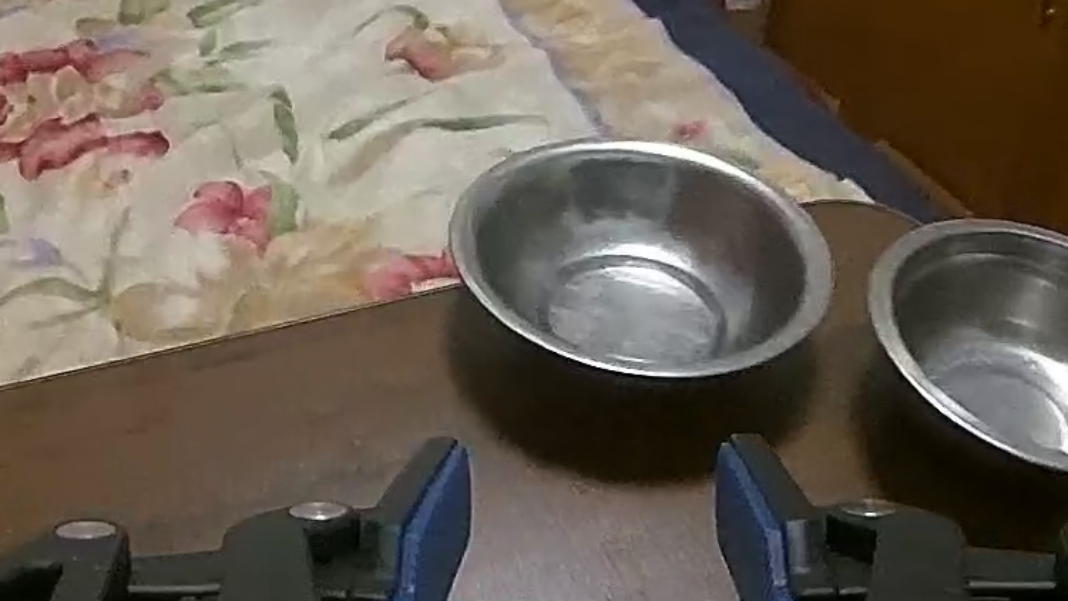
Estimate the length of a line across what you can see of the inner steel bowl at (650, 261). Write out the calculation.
Real size ≈ 13.3 cm
Edges: (454, 259), (830, 259)
Apparent size = 830 - 454 = 376 px
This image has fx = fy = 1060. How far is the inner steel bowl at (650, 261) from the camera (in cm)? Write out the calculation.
Depth = focal length * real size / apparent size = 1060 * 13.3 / 376 = 37.5 cm
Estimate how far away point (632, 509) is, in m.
0.323
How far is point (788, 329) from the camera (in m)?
0.342
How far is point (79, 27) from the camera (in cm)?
113.5
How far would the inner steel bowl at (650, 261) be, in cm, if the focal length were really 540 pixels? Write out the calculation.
Depth = focal length * real size / apparent size = 540 * 13.3 / 376 = 19.1 cm
